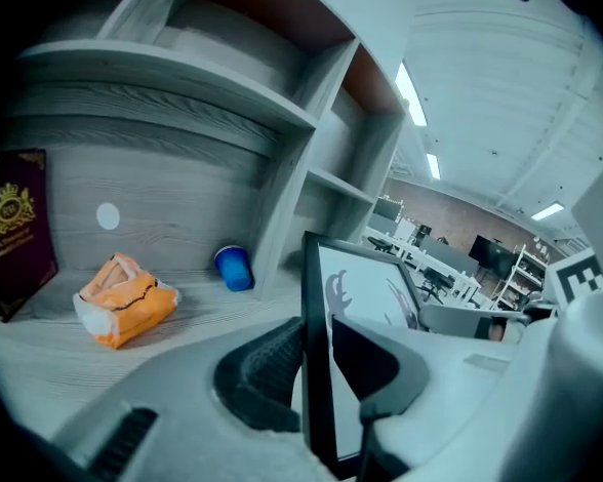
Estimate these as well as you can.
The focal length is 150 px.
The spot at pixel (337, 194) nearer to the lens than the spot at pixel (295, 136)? No.
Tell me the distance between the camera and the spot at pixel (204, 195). 26.9 centimeters.
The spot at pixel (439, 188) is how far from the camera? 341.9 centimeters.
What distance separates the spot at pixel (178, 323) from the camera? 19.2 centimeters.
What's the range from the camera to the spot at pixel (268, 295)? 32.7 centimeters.
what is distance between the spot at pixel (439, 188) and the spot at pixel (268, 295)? 538.9 centimeters.
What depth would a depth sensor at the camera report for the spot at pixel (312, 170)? 23.5 centimeters.
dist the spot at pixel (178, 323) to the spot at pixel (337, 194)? 50.0 centimeters.
